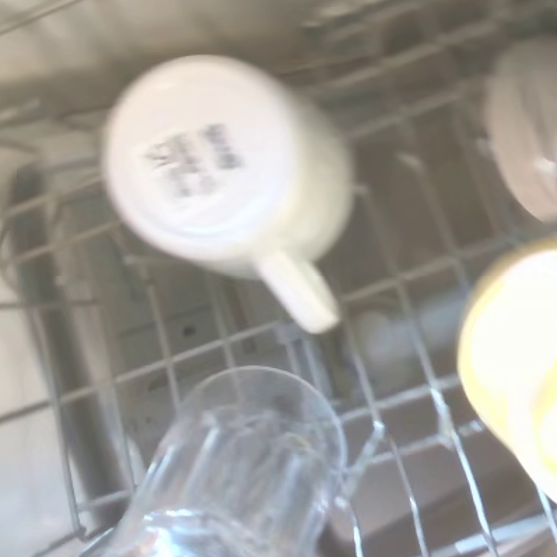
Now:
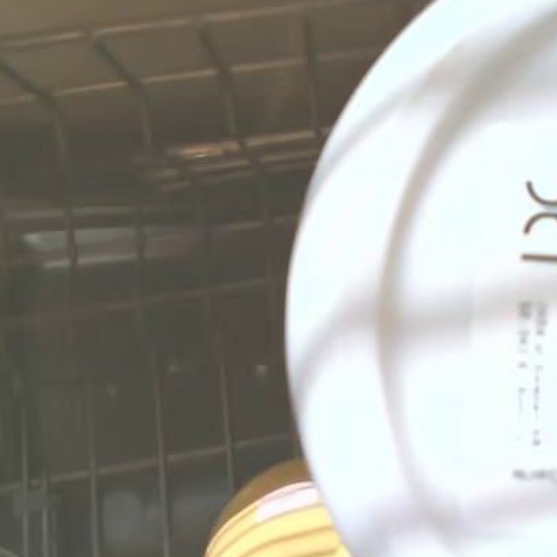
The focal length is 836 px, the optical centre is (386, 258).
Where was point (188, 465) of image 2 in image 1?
[417, 282]
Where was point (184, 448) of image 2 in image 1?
[410, 268]
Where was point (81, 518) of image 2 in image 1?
[334, 342]
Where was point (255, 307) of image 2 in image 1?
[450, 128]
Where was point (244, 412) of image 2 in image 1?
[459, 226]
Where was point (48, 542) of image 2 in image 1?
[309, 367]
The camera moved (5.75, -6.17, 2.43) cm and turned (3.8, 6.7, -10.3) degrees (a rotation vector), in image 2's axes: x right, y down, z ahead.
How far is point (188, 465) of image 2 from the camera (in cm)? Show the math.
Same point in image 1: (417, 282)
Lens distortion: small
With the camera's turn undone = (417, 282) rotated by (-3.8, -6.7, 10.3) degrees = (310, 334)
Disparity in y = 334 - 465 = -131 px
Pixels from centre = 334 - 258 = 76 px
Depth = (focal length · move down - pixels from centre · move ahead) / disparity = (836 · (-6.17) - 76 · 2.43) / (-131) = (-5158.12 - 184.68) / (-131) = -5342.8 / (-131) = 40.8 cm
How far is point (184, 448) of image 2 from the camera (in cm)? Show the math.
Same point in image 1: (410, 268)
Lens distortion: small
With the camera's turn undone = (410, 268) rotated by (-3.8, -6.7, 10.3) degrees = (305, 319)
Disparity in y = 319 - 448 = -129 px
Pixels from centre = 319 - 258 = 61 px
Depth = (focal length · move down - pixels from centre · move ahead) / disparity = (836 · (-6.17) - 61 · 2.43) / (-129) = (-5158.12 - 148.23) / (-129) = -5306.35 / (-129) = 41.1 cm
